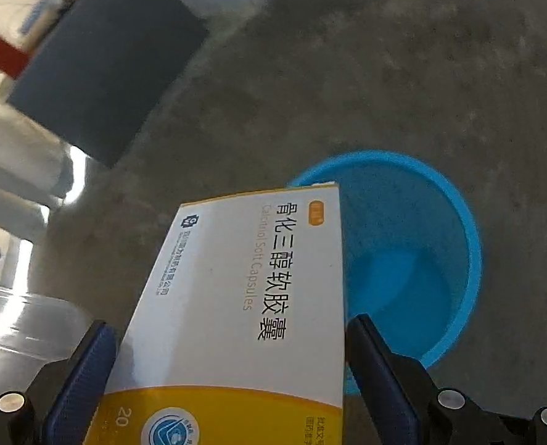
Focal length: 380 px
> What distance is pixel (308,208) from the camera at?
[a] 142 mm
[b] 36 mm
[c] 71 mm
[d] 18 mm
a
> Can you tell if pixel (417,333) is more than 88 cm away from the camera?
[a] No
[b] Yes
a
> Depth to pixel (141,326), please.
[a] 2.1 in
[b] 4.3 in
b
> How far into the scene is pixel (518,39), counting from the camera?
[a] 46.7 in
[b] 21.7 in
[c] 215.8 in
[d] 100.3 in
b
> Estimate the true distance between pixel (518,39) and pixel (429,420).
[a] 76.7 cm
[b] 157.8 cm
a
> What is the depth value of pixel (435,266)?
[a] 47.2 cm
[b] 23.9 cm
a
